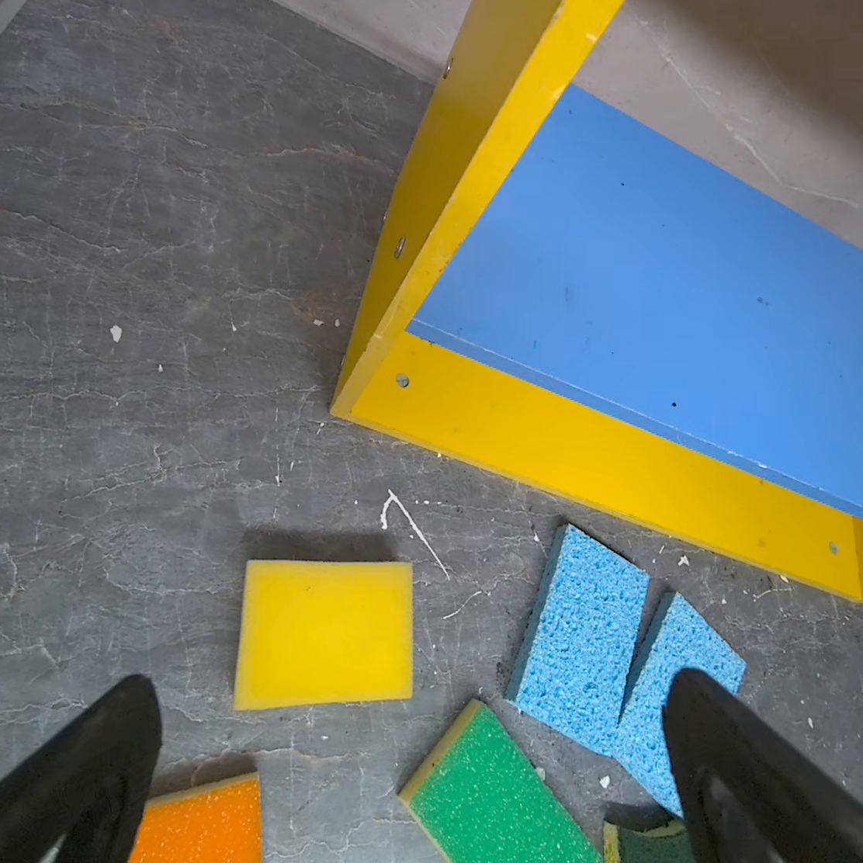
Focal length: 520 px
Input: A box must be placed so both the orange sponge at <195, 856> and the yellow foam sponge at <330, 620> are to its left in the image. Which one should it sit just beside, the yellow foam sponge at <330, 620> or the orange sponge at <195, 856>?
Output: the yellow foam sponge
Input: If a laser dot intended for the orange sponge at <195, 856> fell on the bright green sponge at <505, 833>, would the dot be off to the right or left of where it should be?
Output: right
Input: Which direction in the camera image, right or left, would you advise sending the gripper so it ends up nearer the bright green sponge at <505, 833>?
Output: right
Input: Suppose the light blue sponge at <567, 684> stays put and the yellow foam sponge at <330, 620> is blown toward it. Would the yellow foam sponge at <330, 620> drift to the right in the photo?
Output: yes
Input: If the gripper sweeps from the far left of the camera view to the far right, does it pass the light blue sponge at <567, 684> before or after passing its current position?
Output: after
